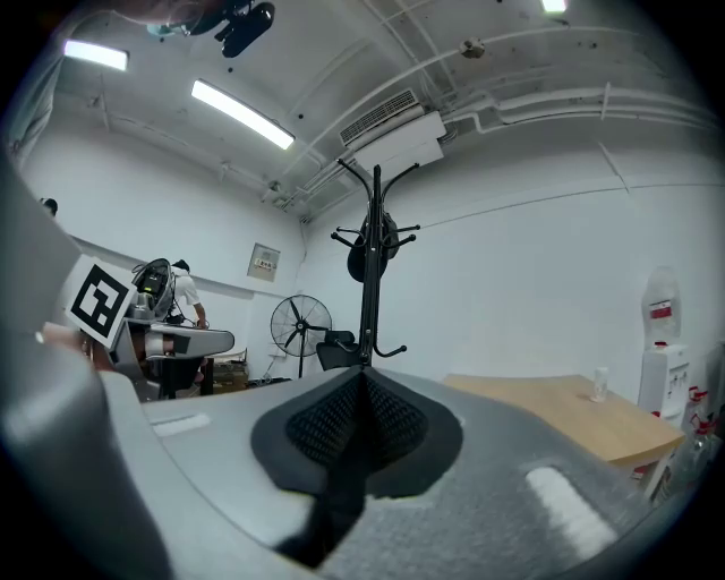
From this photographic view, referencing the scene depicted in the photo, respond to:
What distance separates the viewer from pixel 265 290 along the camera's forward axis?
95.47 inches

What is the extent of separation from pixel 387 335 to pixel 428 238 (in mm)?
1023

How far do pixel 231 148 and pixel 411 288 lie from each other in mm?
2866

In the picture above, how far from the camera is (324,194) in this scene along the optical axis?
2551mm

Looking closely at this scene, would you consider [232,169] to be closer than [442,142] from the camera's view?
No

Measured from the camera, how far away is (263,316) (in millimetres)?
2392

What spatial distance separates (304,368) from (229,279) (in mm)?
1655

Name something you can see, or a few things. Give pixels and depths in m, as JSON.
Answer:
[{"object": "rack", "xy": [368, 283], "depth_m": 0.493}]

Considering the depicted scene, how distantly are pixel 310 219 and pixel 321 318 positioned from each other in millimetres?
1905

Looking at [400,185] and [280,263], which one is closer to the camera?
[400,185]

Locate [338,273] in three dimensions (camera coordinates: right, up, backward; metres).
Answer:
(-0.344, 0.150, -2.246)

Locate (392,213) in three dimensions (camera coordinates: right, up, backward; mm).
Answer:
(332, 835, -1901)

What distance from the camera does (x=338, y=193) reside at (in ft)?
8.219

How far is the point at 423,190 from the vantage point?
5.530 ft

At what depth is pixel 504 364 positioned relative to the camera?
3.120 ft

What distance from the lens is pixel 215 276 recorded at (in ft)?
6.268

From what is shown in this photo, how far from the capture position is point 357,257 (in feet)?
1.796

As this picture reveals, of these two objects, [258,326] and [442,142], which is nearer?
[442,142]
